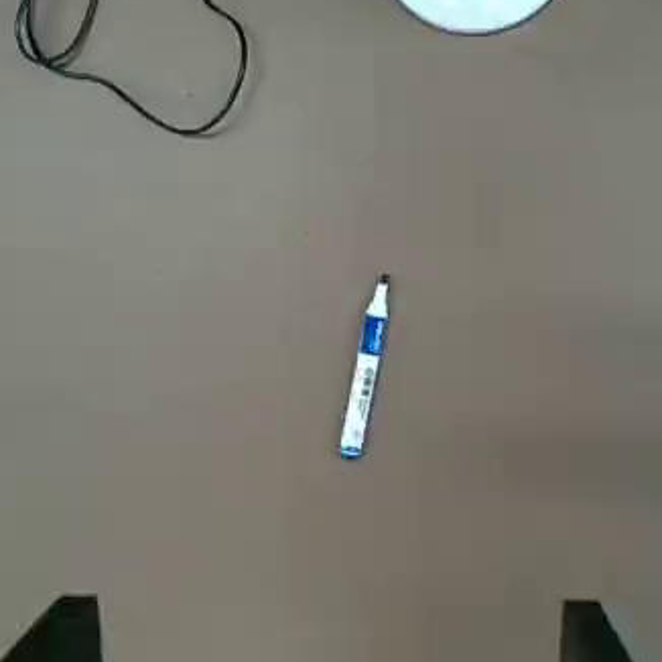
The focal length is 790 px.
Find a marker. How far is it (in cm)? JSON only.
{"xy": [366, 368], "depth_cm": 56.8}
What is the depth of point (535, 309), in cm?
56.9
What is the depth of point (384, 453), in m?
0.587
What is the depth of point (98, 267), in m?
0.576
